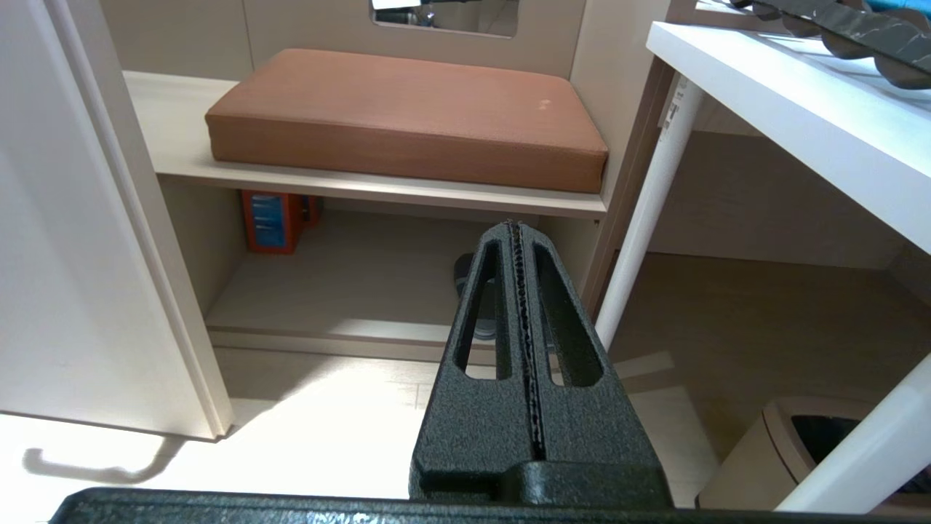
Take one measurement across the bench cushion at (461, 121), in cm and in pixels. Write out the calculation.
Actual span ~ 66.0 cm
Endpoints: (219, 100), (598, 134)
Span in the image = sqrt((598 - 219)**2 + (134 - 100)**2) = 381 px
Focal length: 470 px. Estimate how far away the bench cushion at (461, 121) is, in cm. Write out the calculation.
Depth = focal length * actual span / span in the image = 470 * 66.0 / 381 = 81.4 cm
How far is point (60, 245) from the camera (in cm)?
60.6
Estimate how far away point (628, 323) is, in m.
1.205
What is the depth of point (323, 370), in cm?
100.1
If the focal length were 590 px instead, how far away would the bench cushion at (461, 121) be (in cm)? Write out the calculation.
Depth = focal length * actual span / span in the image = 590 * 66.0 / 381 = 102.2 cm
